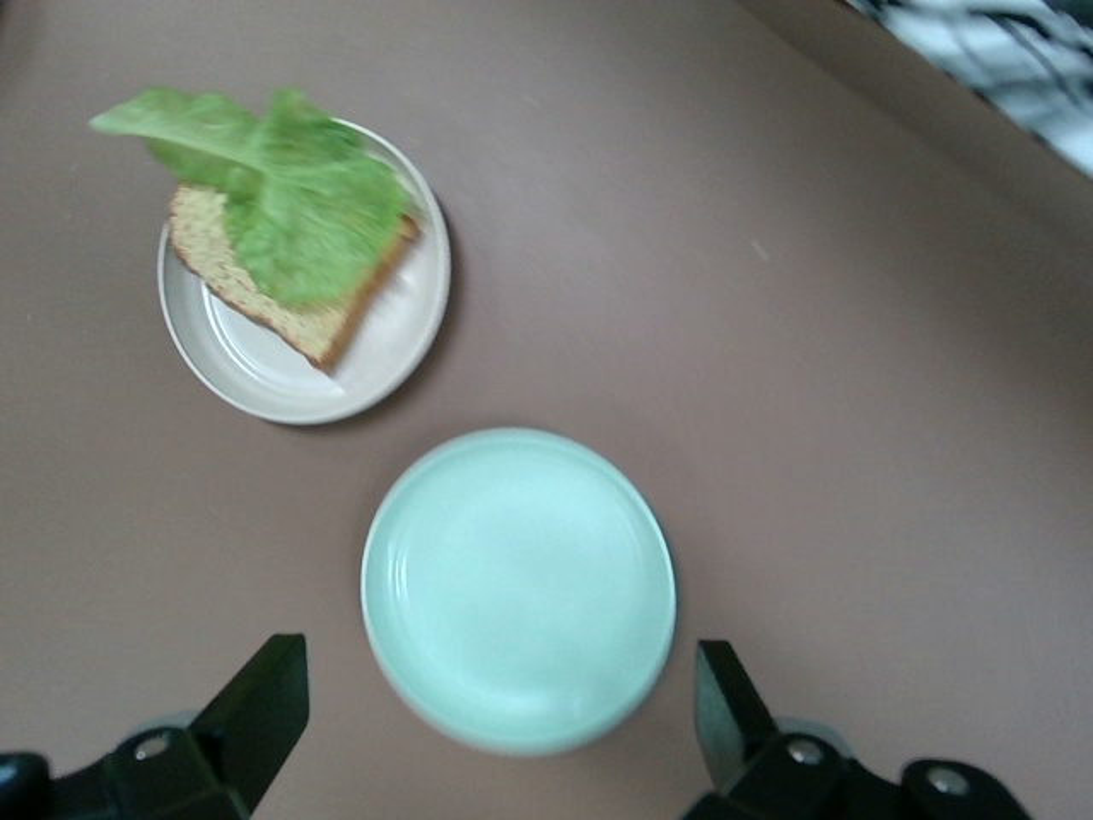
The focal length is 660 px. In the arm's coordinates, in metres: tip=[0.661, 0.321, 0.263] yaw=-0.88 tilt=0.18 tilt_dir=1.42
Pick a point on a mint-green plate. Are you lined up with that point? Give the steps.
Mint-green plate: pixel (518, 590)
Going straight down, the gripper lands at: (580, 513)
Offset right in the image ≈ -0.041 m
Offset up in the image ≈ -0.050 m
Image right, in the arm's axes = (cos(yaw), sin(yaw)) = (cos(-0.88), sin(-0.88)) = (0.637, -0.771)
Image up, in the arm's axes = (-sin(yaw), cos(yaw)) = (0.771, 0.637)
Move = offset right · image right + offset up · image up = -0.041 · (0.637, -0.771) + (-0.050) · (0.771, 0.637) = (-0.065, 0.000) m
Goal = tip + move = (0.661, 0.321) + (-0.065, 0.000) = (0.596, 0.321) m
Length of the move = √((-0.065)² + 0.000²) = 0.065 m
Lined up (within 0.02 m)? 0.065 ≥ 0.02, so no
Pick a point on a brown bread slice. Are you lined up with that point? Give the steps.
Brown bread slice: pixel (316, 332)
Going straight down, the gripper lands at: (580, 513)
Offset right in the image ≈ -0.169 m
Offset up in the image ≈ 0.119 m
Image right, in the arm's axes = (cos(yaw), sin(yaw)) = (cos(-0.88), sin(-0.88)) = (0.637, -0.771)
Image up, in the arm's axes = (-sin(yaw), cos(yaw)) = (0.771, 0.637)
Move = offset right · image right + offset up · image up = -0.169 · (0.637, -0.771) + 0.119 · (0.771, 0.637) = (-0.016, 0.206) m
Goal = tip + move = (0.661, 0.321) + (-0.016, 0.206) = (0.645, 0.527) m
Length of the move = √((-0.016)² + 0.206²) = 0.207 m
Lined up (within 0.02 m)? 0.207 ≥ 0.02, so no
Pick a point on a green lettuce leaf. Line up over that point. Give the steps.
Green lettuce leaf: pixel (313, 209)
Going straight down, the gripper lands at: (580, 513)
Offset right in the image ≈ -0.157 m
Offset up in the image ≈ 0.191 m
Image right, in the arm's axes = (cos(yaw), sin(yaw)) = (cos(-0.88), sin(-0.88)) = (0.637, -0.771)
Image up, in the arm's axes = (-sin(yaw), cos(yaw)) = (0.771, 0.637)
Move = offset right · image right + offset up · image up = -0.157 · (0.637, -0.771) + 0.191 · (0.771, 0.637) = (0.047, 0.243) m
Goal = tip + move = (0.661, 0.321) + (0.047, 0.243) = (0.708, 0.564) m
Length of the move = √(0.047² + 0.243²) = 0.248 m
Lined up before the move (within 0.02 m)? 0.248 ≥ 0.02, so no
